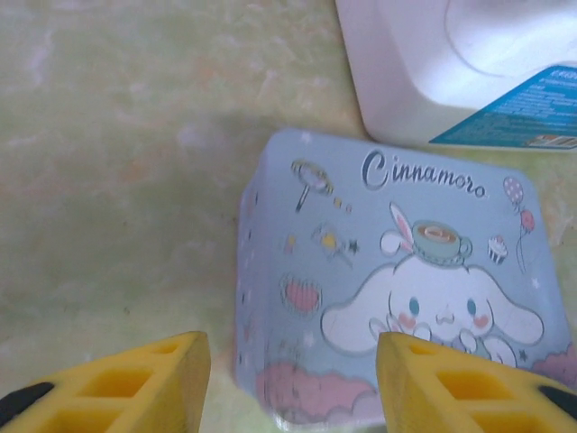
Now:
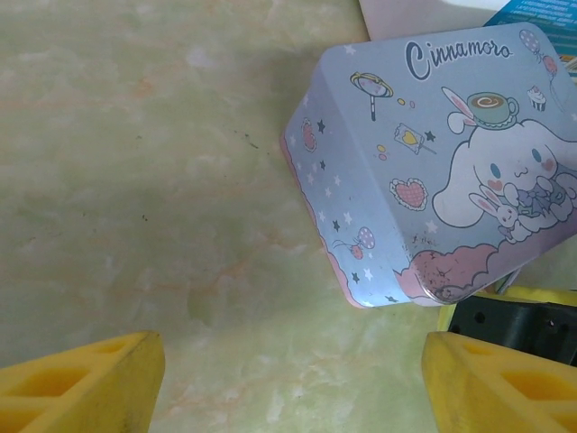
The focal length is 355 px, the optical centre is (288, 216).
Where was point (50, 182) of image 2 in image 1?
[31, 275]
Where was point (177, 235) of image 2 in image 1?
[157, 328]
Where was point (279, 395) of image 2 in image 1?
out of view
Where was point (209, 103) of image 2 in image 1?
[197, 185]
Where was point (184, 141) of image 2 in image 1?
[169, 226]
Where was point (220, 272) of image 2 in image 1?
hidden
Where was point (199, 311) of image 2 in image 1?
hidden
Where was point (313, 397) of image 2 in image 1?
out of view
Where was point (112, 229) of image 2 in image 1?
[92, 323]
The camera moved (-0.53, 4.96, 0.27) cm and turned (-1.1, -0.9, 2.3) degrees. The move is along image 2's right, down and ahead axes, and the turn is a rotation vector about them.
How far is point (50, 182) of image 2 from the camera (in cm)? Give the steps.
Same point in image 1: (31, 275)
Lens distortion: small
Without the rotation = (31, 275) rotated by (1.1, 0.9, -2.3) degrees = (43, 277)
Shift in y = 277 - 182 = 95 px
Pixels from centre = 277 - 216 = 61 px
Depth = (focal length * move down - pixels from centre * move ahead) / shift = (355 * 4.96 - 61 * 0.27) / 95 = (1760.8 - 16.47) / 95 = 1744.33 / 95 = 18.4 cm
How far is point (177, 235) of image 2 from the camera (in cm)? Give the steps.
Same point in image 1: (157, 328)
Lens distortion: small
Without the rotation = (157, 328) rotated by (1.1, 0.9, -2.3) degrees = (168, 325)
Shift in y = 325 - 235 = 90 px
Pixels from centre = 325 - 216 = 109 px
Depth = (focal length * move down - pixels from centre * move ahead) / shift = (355 * 4.96 - 109 * 0.27) / 90 = (1760.8 - 29.43) / 90 = 1731.37 / 90 = 19.2 cm
